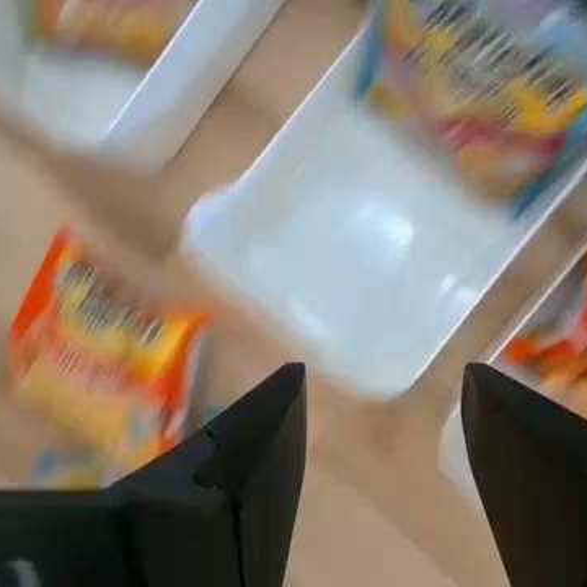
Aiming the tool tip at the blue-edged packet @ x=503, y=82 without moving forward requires 0.067 m to the right and 0.064 m up.
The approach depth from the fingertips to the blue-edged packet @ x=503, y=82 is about 0.173 m.
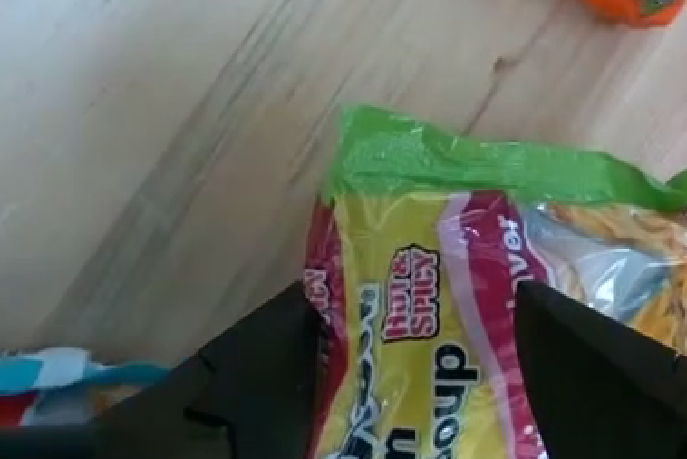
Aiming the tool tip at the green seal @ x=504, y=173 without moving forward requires 0.020 m to the right and 0.019 m up.
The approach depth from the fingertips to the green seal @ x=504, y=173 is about 0.024 m.
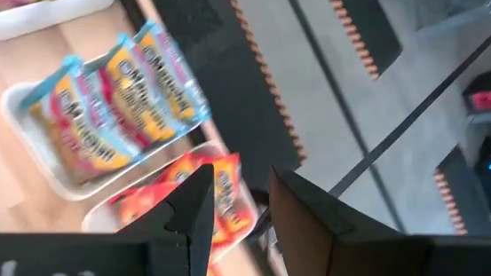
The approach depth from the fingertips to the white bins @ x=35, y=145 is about 0.200 m.
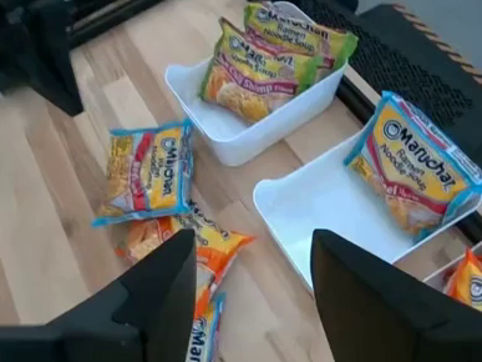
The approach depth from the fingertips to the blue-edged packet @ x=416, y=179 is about 0.288 m.
